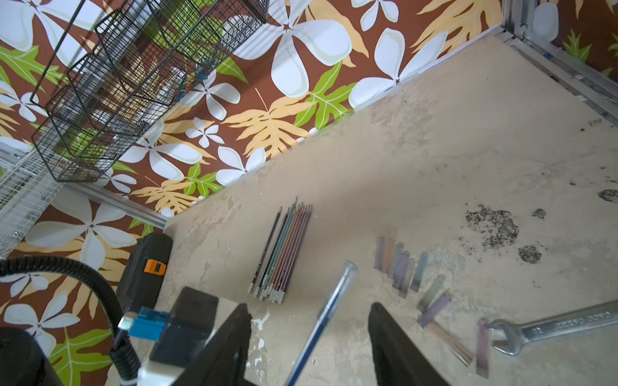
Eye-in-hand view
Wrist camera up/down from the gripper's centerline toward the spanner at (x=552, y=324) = Down.
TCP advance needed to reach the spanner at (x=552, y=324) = 74 millimeters.
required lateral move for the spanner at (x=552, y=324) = Right.
